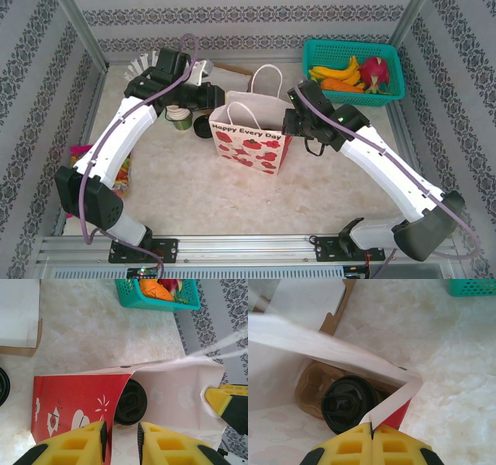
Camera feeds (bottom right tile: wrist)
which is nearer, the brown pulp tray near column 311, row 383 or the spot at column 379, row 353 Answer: The nearer one is the brown pulp tray near column 311, row 383.
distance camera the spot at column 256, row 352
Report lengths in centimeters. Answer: 20.9cm, roughly.
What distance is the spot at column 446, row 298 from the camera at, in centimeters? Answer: Roughly 33.6cm from the viewpoint.
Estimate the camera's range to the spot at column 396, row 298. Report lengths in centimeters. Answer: It's 36.3cm away.
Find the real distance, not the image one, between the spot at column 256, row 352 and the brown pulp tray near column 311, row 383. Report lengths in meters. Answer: They're about 0.114m apart.
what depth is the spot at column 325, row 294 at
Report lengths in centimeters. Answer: 37.0cm, roughly.
